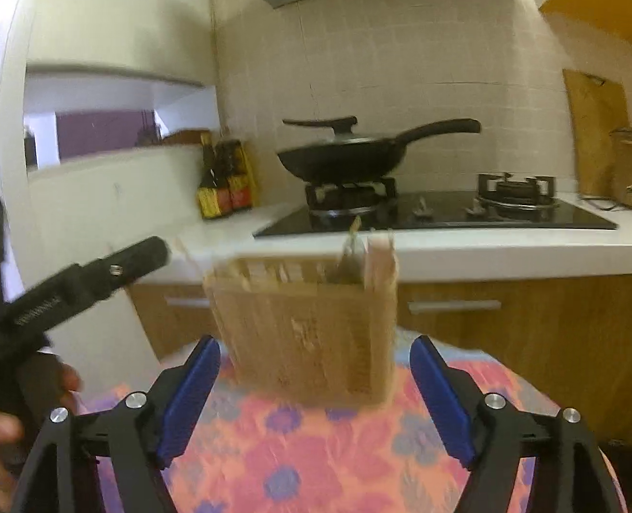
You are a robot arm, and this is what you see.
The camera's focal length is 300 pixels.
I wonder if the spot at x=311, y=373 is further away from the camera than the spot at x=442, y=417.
yes
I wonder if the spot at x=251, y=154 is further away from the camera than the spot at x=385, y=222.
yes
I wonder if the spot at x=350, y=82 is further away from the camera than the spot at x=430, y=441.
yes
